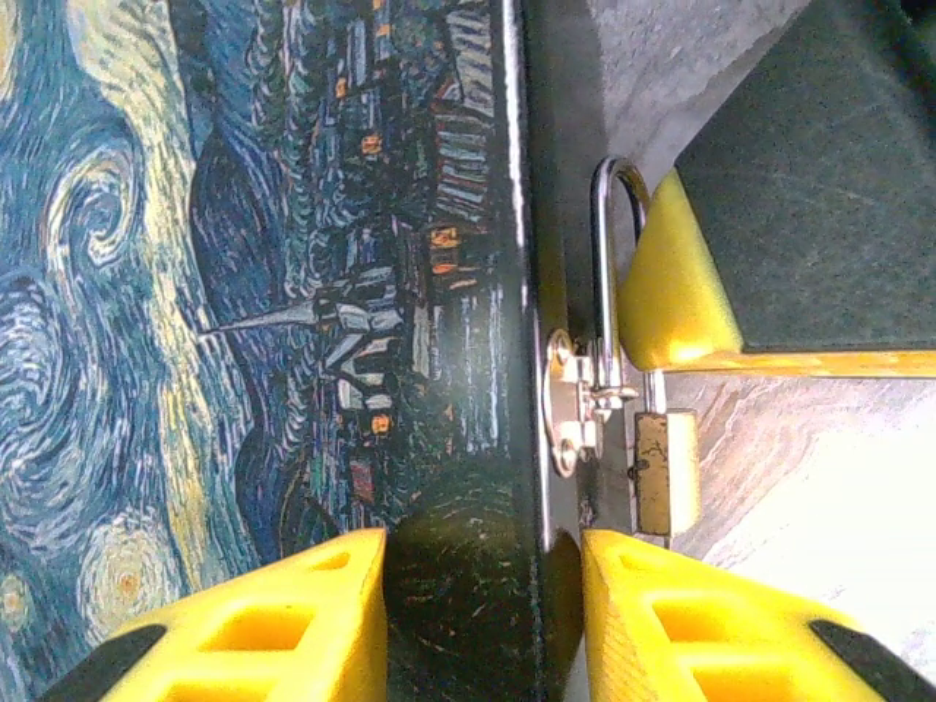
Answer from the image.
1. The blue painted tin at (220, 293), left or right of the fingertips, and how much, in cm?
5.1 cm to the left
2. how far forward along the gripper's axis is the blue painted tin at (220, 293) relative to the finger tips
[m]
about 0.037 m
